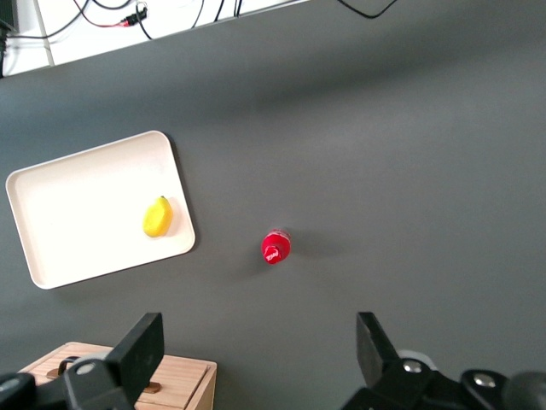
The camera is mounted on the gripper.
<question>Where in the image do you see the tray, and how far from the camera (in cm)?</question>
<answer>(x=78, y=222), 70.3 centimetres</answer>
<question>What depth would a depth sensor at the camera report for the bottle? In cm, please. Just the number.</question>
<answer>53.1</answer>
